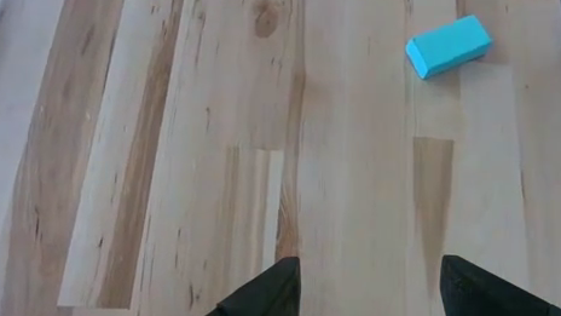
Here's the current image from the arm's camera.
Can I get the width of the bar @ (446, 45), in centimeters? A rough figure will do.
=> 3cm
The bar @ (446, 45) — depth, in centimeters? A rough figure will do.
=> 30cm
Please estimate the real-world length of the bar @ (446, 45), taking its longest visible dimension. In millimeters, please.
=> 66mm
